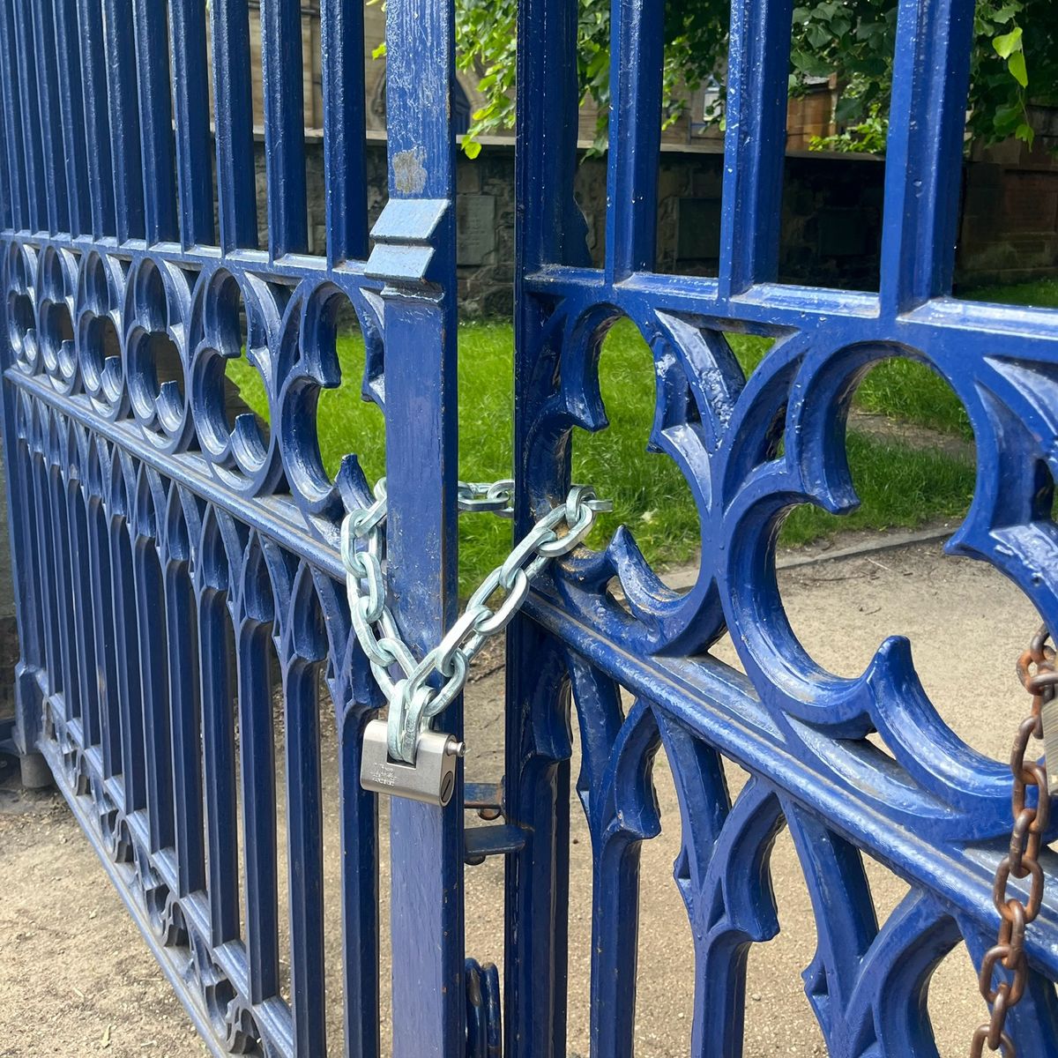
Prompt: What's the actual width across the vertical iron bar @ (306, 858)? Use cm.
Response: 3.1 cm

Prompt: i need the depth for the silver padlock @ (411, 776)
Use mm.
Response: 1480 mm

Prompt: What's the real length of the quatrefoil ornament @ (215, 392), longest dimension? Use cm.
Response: 22.4 cm

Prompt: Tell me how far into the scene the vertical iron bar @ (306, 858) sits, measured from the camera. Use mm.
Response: 1885 mm

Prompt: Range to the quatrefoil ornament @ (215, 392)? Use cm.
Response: 196.8 cm

